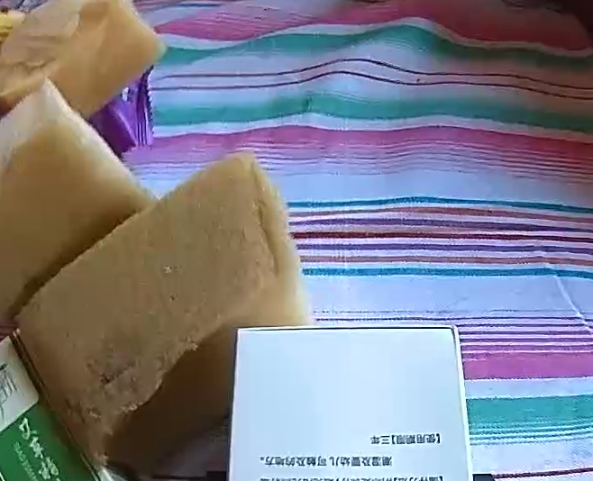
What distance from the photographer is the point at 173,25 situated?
278 mm

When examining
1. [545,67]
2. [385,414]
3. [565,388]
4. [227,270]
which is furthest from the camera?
[545,67]

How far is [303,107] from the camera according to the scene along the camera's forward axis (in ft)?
0.765

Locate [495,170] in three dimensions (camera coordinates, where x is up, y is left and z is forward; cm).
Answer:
(3.0, -7.8, 21.0)

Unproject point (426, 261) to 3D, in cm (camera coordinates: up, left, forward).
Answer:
(-0.7, -4.5, 18.9)

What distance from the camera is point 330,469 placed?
0.101 meters

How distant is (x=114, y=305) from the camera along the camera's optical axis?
133 mm

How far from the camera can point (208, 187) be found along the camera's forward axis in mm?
142

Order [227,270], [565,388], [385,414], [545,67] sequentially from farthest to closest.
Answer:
[545,67]
[565,388]
[227,270]
[385,414]

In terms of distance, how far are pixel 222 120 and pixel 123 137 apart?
0.044m

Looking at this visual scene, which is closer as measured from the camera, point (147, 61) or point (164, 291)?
point (164, 291)

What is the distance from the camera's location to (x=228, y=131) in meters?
0.230

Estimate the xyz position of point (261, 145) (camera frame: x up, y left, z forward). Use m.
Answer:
(0.039, 0.014, 0.224)

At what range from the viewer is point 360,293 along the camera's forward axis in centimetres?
18.4

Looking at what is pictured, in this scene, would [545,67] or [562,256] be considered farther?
[545,67]

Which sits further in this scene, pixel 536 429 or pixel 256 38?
pixel 256 38

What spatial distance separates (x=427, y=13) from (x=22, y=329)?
0.229 metres

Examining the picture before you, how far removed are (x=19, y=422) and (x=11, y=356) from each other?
0.070ft

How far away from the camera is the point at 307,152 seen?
22.0cm

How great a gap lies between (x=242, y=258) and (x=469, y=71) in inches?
6.63

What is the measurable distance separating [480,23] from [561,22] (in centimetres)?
5.1

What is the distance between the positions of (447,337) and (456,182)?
0.105 metres

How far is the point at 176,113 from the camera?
239 mm
